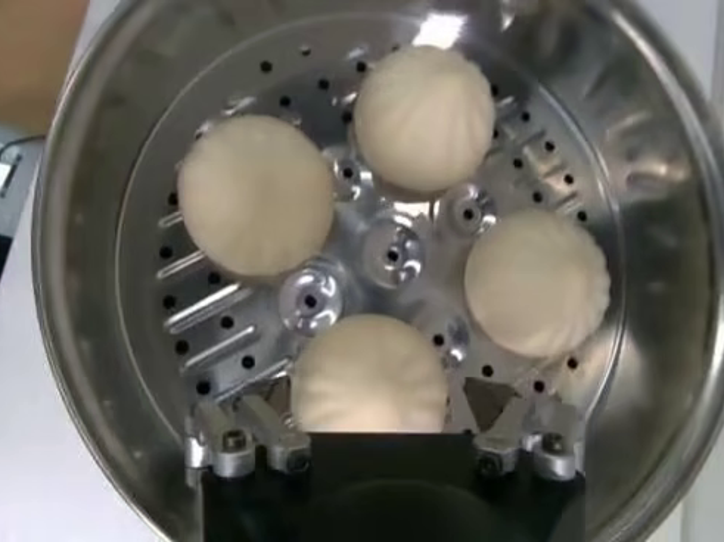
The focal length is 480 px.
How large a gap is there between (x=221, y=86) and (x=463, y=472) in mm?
224

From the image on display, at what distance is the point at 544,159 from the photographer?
279 mm

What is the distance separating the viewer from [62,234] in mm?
179

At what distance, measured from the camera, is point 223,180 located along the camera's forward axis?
0.711ft

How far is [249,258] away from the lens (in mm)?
227

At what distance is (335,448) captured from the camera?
0.15m

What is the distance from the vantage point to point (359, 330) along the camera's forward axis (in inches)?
9.57

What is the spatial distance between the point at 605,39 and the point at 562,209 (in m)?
0.09

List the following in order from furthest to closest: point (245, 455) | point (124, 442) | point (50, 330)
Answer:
point (124, 442)
point (50, 330)
point (245, 455)

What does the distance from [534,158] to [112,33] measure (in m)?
0.22

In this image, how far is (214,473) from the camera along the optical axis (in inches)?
5.49

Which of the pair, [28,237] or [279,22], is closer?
[279,22]

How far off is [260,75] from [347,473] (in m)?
0.21

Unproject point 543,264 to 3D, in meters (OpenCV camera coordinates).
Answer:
(0.085, -0.003, 0.226)

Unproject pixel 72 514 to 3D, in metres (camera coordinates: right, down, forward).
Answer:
(-0.213, 0.180, 0.348)

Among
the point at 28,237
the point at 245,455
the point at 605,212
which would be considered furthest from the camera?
the point at 28,237

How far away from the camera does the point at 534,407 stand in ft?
0.56

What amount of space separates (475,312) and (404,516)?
0.15m

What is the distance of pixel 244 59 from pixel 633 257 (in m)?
0.23

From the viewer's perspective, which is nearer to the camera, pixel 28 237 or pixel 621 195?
pixel 621 195

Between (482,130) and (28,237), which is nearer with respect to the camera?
(482,130)

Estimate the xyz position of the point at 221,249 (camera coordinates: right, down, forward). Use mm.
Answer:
(-66, -10, 225)

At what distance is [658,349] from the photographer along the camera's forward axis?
0.729 ft
